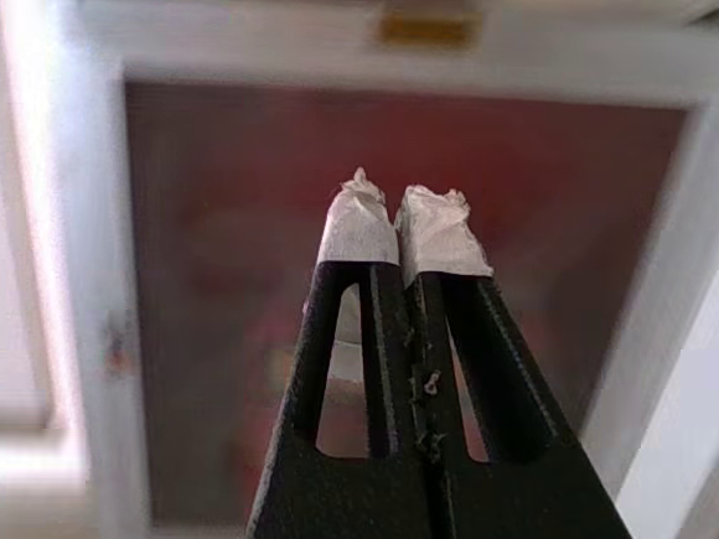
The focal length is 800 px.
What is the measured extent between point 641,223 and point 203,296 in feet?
1.55

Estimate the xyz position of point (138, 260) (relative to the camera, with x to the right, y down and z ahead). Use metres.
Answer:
(-0.234, -0.010, 0.848)

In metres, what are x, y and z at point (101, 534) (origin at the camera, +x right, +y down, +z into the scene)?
(-0.353, 0.361, 1.097)

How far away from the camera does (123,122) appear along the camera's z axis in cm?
75.2

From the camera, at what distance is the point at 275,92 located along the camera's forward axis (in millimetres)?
743

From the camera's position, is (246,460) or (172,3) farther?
(246,460)

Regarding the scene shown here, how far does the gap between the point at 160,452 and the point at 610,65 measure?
699 mm

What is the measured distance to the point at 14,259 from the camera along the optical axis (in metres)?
1.10

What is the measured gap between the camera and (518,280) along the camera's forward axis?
89.2 centimetres

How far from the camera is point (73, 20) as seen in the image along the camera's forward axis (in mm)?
694

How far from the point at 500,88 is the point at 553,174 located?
11.7 centimetres

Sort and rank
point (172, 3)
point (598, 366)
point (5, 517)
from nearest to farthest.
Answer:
point (172, 3)
point (598, 366)
point (5, 517)

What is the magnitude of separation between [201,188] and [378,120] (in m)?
0.19

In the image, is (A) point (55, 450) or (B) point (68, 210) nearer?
(B) point (68, 210)

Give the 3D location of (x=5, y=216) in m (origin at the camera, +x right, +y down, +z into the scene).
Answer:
(-0.474, -0.072, 1.059)

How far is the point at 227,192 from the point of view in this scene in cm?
80.4

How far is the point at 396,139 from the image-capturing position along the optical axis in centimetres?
77.9

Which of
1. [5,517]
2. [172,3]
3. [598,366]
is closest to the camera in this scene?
[172,3]

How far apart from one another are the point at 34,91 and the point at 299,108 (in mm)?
366

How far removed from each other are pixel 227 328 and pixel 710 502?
21.92 inches

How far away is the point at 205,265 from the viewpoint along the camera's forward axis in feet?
2.81

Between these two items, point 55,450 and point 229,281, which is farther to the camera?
point 55,450

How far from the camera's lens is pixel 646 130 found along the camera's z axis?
78.8 centimetres
